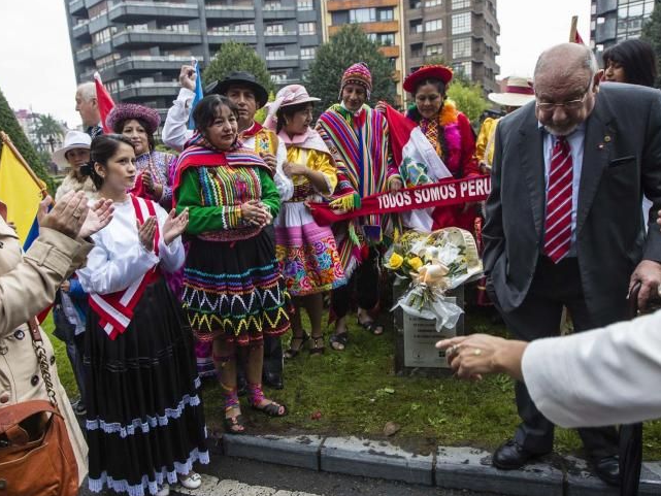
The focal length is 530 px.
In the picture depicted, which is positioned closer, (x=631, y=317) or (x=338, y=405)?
(x=631, y=317)

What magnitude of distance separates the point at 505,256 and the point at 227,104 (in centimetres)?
198

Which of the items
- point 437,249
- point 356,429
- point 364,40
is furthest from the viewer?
point 364,40

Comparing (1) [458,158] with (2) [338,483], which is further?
(1) [458,158]

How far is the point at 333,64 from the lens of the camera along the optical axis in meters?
39.7

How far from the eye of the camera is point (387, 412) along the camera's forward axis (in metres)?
3.64

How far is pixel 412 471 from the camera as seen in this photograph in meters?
2.99

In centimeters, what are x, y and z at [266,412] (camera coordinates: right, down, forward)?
(-45, 116, 376)

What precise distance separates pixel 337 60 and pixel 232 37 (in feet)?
85.5

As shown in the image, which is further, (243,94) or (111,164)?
(243,94)

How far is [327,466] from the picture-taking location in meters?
3.18

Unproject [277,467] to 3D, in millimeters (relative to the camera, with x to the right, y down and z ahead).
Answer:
(-321, 1353, 3279)

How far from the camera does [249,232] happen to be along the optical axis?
141 inches

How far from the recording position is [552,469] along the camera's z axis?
284 cm

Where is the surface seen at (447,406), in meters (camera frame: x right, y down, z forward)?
(0.81, 1.10, 3.68)

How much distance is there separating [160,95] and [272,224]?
57768 mm

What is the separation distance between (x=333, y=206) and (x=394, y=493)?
104 inches

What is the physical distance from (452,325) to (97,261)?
2435 mm

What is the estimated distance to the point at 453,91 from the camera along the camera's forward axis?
43911 mm

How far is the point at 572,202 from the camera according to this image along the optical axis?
108 inches

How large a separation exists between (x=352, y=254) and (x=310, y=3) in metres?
63.9

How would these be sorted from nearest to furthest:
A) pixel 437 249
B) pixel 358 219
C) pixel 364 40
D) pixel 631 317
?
pixel 631 317
pixel 437 249
pixel 358 219
pixel 364 40

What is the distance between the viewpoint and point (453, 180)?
487cm
